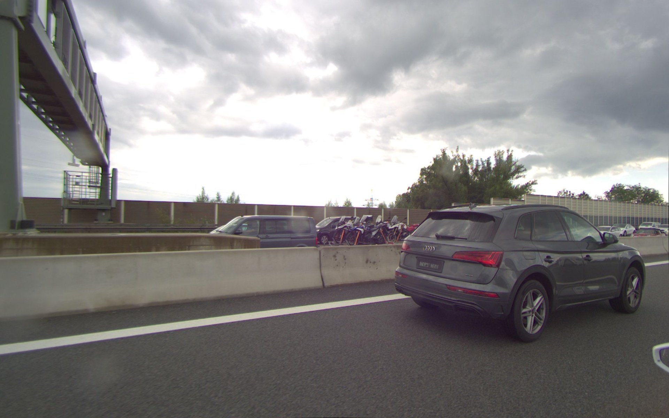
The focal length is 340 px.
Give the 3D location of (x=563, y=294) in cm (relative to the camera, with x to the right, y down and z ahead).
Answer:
(309, 109, 469)

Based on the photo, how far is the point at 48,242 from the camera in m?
6.08

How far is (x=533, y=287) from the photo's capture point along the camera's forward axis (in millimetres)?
4206

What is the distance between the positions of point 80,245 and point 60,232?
1.05 meters

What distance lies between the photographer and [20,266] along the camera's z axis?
4.71m

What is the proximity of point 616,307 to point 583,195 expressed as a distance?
73580 millimetres

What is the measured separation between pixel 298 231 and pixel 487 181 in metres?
74.5

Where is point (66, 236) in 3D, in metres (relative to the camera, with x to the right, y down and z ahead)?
(-4.84, 0.43, 6.13)

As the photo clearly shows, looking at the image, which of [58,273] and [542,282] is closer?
[542,282]

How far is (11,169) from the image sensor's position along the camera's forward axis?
6347mm

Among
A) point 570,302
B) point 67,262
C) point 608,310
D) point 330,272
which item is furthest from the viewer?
point 608,310

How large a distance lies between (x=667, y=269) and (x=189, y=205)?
110 ft

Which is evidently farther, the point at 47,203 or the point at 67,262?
the point at 47,203

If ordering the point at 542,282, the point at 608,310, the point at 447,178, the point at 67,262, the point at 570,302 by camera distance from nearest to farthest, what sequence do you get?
the point at 542,282 → the point at 570,302 → the point at 67,262 → the point at 608,310 → the point at 447,178

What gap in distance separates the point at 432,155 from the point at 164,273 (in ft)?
255

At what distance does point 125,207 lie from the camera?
30.7 m

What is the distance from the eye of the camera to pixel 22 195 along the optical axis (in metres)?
27.2

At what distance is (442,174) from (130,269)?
69721 mm

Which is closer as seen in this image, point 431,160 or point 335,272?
point 335,272

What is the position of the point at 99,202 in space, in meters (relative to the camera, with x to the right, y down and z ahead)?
(-18.52, -0.65, 26.69)

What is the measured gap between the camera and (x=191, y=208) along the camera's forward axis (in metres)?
33.3

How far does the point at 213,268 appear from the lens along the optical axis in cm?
597

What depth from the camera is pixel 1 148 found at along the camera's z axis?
616cm
